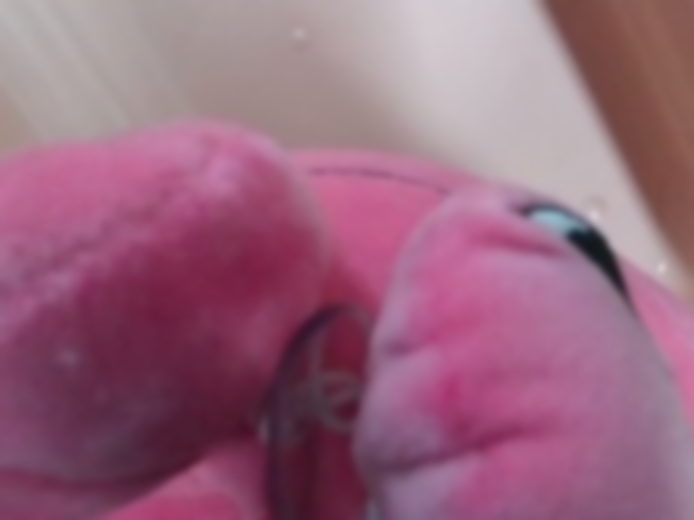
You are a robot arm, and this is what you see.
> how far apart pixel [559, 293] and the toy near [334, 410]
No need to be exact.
approx. 30 mm
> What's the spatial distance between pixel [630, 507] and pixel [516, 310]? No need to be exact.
approx. 22 mm
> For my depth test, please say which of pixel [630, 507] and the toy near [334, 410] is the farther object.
the toy near [334, 410]
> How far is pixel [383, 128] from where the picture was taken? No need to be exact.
approx. 347 mm
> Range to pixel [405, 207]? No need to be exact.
approx. 142 mm
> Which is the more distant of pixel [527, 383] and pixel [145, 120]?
pixel [145, 120]
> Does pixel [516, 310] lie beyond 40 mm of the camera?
yep
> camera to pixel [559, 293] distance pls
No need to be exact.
approx. 109 mm
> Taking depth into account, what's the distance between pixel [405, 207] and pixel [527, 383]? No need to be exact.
approx. 45 mm
